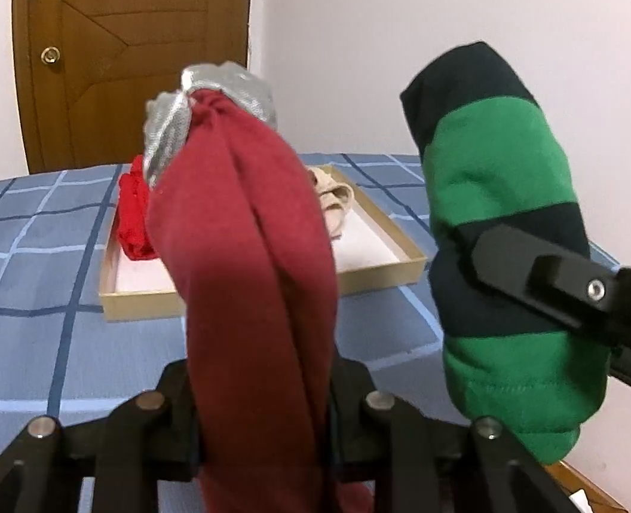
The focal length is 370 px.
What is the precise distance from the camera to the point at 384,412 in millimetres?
75

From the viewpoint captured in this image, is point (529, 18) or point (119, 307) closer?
point (119, 307)

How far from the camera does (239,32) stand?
124.4cm

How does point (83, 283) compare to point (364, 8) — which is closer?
point (83, 283)

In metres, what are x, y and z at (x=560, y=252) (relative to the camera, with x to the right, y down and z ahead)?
(0.068, 0.000, 0.085)

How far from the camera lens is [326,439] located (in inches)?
3.07

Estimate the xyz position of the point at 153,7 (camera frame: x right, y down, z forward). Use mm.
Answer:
(-540, -880, 973)

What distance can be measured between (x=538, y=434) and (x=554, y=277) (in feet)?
0.155

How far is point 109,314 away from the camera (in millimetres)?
264

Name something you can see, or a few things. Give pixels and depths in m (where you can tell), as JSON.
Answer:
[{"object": "shallow tan tray", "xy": [402, 262]}, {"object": "silver-grey waistband", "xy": [239, 89], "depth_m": 0.097}]

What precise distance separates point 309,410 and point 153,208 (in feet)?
0.197

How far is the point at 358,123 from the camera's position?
3.593ft

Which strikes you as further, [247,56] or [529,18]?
[247,56]

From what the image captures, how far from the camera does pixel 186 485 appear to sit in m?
0.173

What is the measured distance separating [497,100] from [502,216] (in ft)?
0.124

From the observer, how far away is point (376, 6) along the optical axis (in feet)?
2.876

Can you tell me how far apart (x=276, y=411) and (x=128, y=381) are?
0.671ft

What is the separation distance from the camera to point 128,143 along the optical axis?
3.878ft
